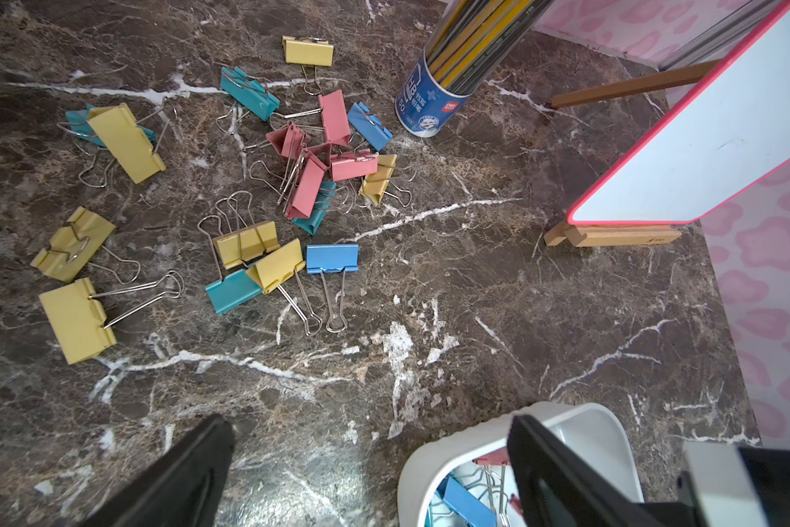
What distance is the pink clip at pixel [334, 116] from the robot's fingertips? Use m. 0.294 m
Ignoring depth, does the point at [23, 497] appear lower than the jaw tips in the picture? yes
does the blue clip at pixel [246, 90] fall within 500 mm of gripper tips yes
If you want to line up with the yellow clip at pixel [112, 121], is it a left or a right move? left
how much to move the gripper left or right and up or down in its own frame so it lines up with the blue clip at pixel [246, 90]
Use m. left 0.119 m, up 0.098 m
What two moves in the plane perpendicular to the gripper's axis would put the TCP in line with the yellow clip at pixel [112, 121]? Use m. left 0.187 m, up 0.077 m
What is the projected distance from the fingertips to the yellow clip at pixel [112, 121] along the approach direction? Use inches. 6.7 in
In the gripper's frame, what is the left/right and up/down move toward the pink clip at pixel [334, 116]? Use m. left 0.038 m, up 0.076 m
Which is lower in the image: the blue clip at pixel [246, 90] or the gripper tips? the gripper tips
